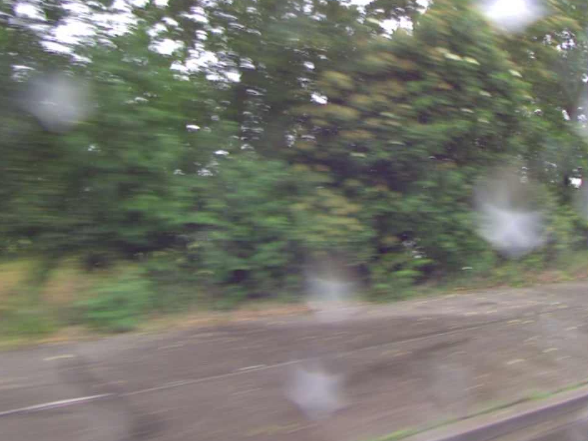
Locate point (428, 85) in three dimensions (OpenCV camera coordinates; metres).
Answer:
(1.96, -1.89, 8.92)

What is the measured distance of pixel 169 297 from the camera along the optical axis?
295 inches

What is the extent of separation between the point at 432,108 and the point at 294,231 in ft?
9.81

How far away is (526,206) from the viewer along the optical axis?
38.6ft

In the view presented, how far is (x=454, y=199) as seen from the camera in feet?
33.9

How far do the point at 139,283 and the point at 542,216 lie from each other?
26.6 feet

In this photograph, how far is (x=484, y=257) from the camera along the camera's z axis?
10731mm

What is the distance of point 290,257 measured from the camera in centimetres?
855

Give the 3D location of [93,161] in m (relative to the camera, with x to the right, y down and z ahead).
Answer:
(-2.19, -0.62, 6.88)

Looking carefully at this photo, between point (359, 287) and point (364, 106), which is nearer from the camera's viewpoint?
point (364, 106)

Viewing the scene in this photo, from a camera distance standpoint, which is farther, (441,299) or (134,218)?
(441,299)

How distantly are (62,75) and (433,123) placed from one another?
489 centimetres

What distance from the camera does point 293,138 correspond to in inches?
378

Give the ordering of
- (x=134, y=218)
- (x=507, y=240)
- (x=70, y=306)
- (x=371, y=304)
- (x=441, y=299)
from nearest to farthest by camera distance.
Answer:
1. (x=70, y=306)
2. (x=134, y=218)
3. (x=371, y=304)
4. (x=441, y=299)
5. (x=507, y=240)

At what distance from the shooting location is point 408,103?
8819mm

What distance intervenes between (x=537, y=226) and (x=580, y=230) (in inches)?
107

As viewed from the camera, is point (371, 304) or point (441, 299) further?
point (441, 299)

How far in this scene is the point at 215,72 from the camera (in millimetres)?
11047

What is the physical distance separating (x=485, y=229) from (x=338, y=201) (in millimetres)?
2741

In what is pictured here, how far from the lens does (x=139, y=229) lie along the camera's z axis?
7.37 meters

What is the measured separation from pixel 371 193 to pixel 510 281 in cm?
304

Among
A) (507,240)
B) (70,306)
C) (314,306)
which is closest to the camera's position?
(70,306)

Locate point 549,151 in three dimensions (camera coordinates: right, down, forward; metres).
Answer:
(5.74, -1.49, 13.65)
